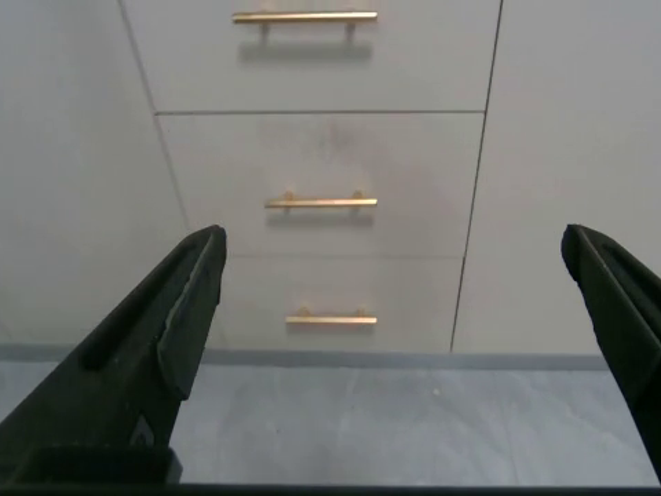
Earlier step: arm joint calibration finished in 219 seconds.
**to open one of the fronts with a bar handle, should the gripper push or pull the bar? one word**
Pull

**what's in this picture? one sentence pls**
A wrist or gripper camera view of pale cabinetry with gold bar handles above a grey floor, with dark gripper fingers at both sides.

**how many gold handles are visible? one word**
Three

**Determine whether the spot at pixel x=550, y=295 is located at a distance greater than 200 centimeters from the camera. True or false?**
False.

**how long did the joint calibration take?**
219 seconds

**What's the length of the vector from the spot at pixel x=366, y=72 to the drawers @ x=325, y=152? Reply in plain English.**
A string stretched from the spot at pixel x=366, y=72 to the drawers @ x=325, y=152 would measure 11.7 centimeters.

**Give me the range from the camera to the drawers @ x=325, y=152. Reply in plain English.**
The distance from the camera to the drawers @ x=325, y=152 is 58.3 centimeters.

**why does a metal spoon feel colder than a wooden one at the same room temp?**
Metal conducts heat away from your hand faster than wood does.

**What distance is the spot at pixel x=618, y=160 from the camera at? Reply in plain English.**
The camera's distance to the spot at pixel x=618, y=160 comes out to 56.2 centimeters.

